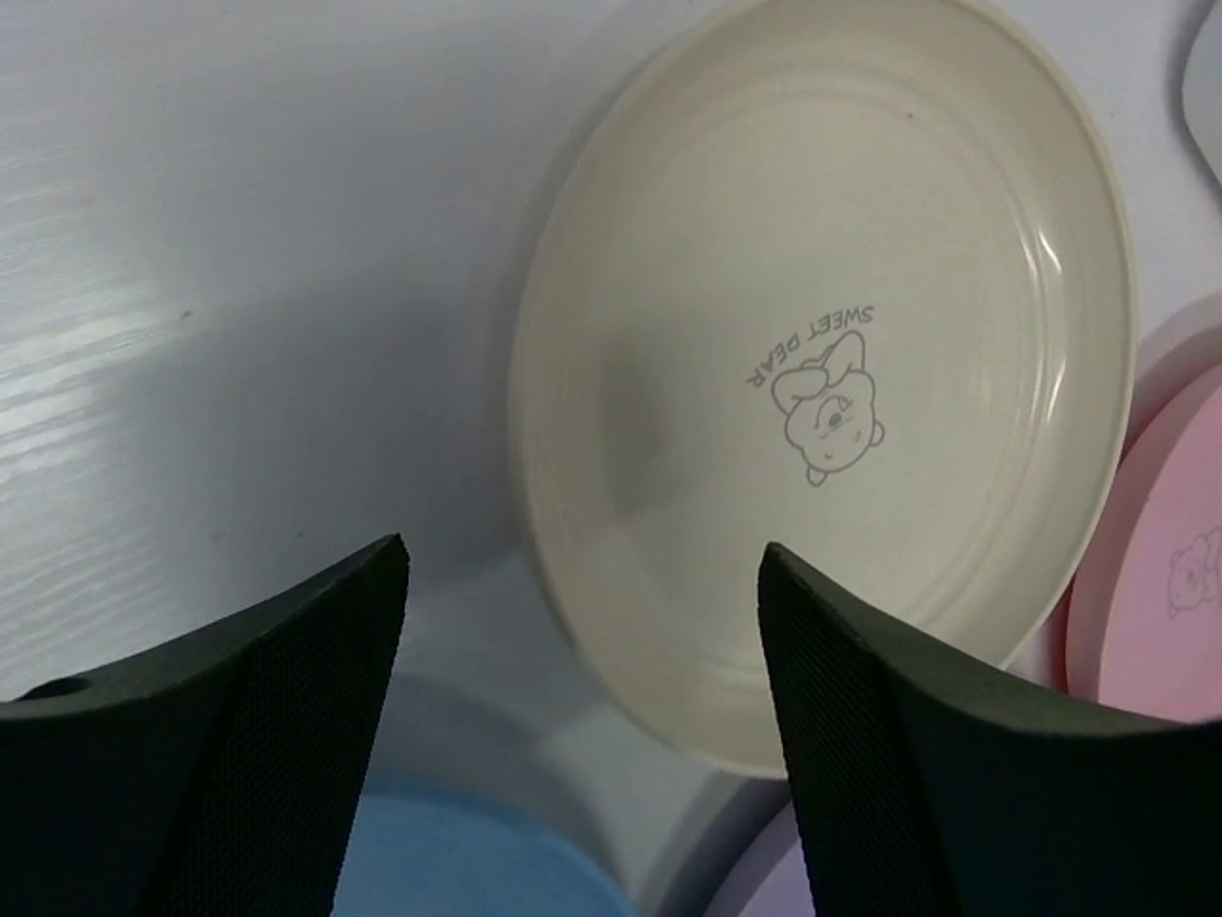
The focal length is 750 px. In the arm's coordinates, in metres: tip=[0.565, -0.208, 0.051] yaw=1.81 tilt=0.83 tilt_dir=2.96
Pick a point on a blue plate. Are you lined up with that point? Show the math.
Blue plate: at (430, 854)
Spot straight below the gripper: (533, 522)
Error right in the picture ≈ -0.026 m
Error up in the picture ≈ -0.080 m
Picture right, in the arm's axes = (cos(yaw), sin(yaw)) = (cos(1.81), sin(1.81)) = (-0.237, 0.972)
Picture up, in the arm's axes = (-sin(yaw), cos(yaw)) = (-0.972, -0.237)
Move = error right · picture right + error up · picture up = -0.026 · (-0.237, 0.972) + (-0.080) · (-0.972, -0.237) = (0.084, -0.006) m
Target = tip + move = (0.565, -0.208) + (0.084, -0.006) = (0.649, -0.214) m
Distance to move = √(0.084² + (-0.006)²) = 0.084 m
Lined up (within 0.02 m)? 0.084 ≥ 0.02, so no
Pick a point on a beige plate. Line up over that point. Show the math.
Beige plate: at (825, 325)
Spot straight below the gripper: (533, 522)
Error right in the picture ≈ 0.083 m
Error up in the picture ≈ 0.047 m
Picture right, in the arm's axes = (cos(yaw), sin(yaw)) = (cos(1.81), sin(1.81)) = (-0.237, 0.972)
Picture up, in the arm's axes = (-sin(yaw), cos(yaw)) = (-0.972, -0.237)
Move = error right · picture right + error up · picture up = 0.083 · (-0.237, 0.972) + 0.047 · (-0.972, -0.237) = (-0.065, 0.070) m
Target = tip + move = (0.565, -0.208) + (-0.065, 0.070) = (0.500, -0.138) m
Distance to move = √((-0.065)² + 0.070²) = 0.096 m
Already lined up (within 0.02 m)? 0.096 ≥ 0.02, so no
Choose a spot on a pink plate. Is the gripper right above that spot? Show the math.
Pink plate: at (1142, 639)
Spot straight below the gripper: (533, 522)
Error right in the picture ≈ 0.258 m
Error up in the picture ≈ -0.071 m
Picture right, in the arm's axes = (cos(yaw), sin(yaw)) = (cos(1.81), sin(1.81)) = (-0.237, 0.972)
Picture up, in the arm's axes = (-sin(yaw), cos(yaw)) = (-0.972, -0.237)
Move = error right · picture right + error up · picture up = 0.258 · (-0.237, 0.972) + (-0.071) · (-0.972, -0.237) = (0.008, 0.268) m
Target = tip + move = (0.565, -0.208) + (0.008, 0.268) = (0.573, 0.060) m
Distance to move = √(0.008² + 0.268²) = 0.268 m
Lined up (within 0.02 m)? 0.268 ≥ 0.02, so no
